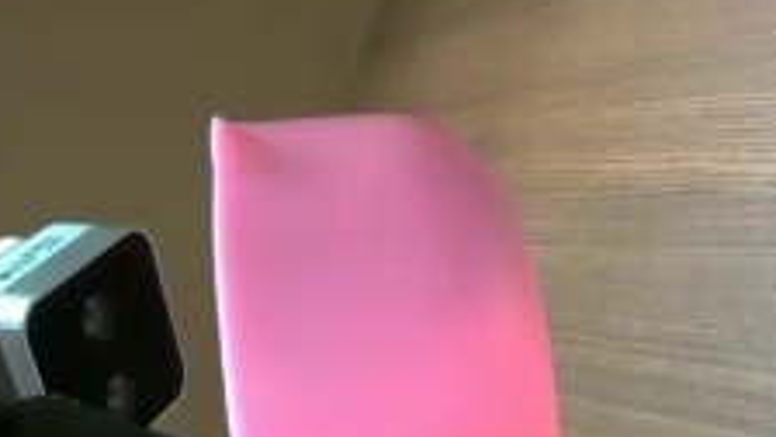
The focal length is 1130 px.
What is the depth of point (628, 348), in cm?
45.5
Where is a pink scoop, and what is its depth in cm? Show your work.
Position in the image: (389, 369)
Endpoints: (229, 414), (553, 380)
Size in pixels = sqrt((553 - 229)^2 + (414 - 380)^2) = 326 px
Actual size: about 3.4 cm
Distance = focal length * actual size / size in pixels = 1130 * 3.4 / 326 = 11.8 cm
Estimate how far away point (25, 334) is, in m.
0.206
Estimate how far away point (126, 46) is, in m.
0.816
